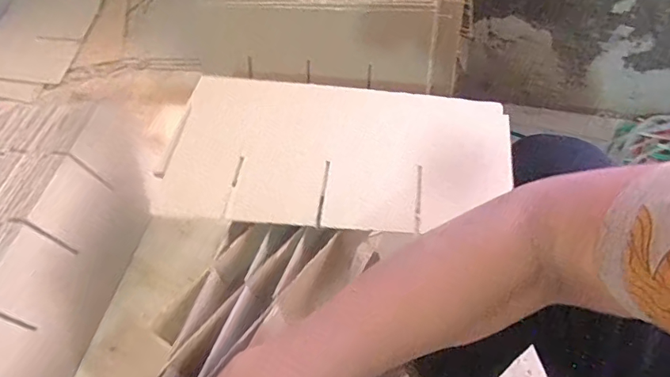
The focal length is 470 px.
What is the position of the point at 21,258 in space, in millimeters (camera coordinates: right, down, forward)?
(-303, 68, 456)

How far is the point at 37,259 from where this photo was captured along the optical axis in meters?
0.469

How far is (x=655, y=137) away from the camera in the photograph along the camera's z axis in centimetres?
95.5

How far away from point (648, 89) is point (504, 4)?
35.5 centimetres

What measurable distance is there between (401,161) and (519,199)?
0.178m

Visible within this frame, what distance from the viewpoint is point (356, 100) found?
1.569 ft

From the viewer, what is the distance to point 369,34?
1.996ft

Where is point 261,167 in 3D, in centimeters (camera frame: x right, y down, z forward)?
(-6.9, -2.0, 44.6)

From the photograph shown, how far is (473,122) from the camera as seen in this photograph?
1.483ft

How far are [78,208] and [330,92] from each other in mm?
299

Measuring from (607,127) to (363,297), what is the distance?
0.972 m

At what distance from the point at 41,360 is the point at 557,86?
1.025 meters

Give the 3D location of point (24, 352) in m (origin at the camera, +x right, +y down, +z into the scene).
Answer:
(-0.299, 0.158, 0.455)

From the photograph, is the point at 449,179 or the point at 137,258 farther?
the point at 137,258

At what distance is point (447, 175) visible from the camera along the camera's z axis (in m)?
0.421

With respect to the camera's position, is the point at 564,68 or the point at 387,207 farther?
the point at 564,68

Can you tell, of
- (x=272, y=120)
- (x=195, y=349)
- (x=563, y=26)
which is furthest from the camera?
(x=563, y=26)

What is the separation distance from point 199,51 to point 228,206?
1.302ft

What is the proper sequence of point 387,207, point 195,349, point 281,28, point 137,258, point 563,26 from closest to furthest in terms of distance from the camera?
1. point 195,349
2. point 387,207
3. point 137,258
4. point 281,28
5. point 563,26

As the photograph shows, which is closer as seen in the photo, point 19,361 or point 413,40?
point 19,361

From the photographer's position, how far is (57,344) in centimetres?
48.3

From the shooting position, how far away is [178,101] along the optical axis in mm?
696

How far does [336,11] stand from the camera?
60.0 cm
